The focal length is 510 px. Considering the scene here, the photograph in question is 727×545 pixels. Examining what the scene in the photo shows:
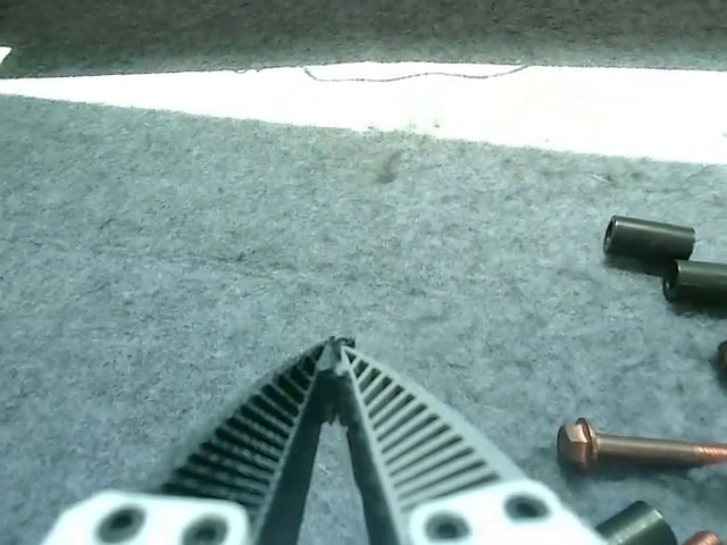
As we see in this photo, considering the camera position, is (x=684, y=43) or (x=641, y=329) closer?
(x=641, y=329)

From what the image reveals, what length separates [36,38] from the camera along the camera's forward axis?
1.409 ft

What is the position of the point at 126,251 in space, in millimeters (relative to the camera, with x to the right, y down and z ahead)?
(-132, -11, 285)

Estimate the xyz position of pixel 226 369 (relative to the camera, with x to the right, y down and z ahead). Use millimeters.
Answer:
(-63, 45, 236)

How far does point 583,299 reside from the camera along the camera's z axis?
0.775ft

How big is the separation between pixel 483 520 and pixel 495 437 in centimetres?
14.4

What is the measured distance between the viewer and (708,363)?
0.700ft

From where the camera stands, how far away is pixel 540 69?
334 mm

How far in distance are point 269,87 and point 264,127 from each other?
0.134 ft

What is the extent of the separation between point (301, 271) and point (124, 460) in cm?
11.5

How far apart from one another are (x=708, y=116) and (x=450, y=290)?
0.19m

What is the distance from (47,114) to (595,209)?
0.37 meters

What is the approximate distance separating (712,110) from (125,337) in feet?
1.14

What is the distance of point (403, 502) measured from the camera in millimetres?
78

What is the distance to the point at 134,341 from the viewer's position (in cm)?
25.1

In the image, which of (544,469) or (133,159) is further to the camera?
(133,159)

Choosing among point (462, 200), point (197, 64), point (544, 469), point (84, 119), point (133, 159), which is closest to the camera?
point (544, 469)

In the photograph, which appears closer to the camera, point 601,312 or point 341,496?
point 341,496

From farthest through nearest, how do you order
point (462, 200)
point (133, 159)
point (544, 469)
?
point (133, 159)
point (462, 200)
point (544, 469)

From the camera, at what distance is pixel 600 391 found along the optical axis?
0.21 m

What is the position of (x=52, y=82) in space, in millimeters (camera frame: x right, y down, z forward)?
(-236, -144, 389)

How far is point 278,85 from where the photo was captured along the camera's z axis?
355 mm

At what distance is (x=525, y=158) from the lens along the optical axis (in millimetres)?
291
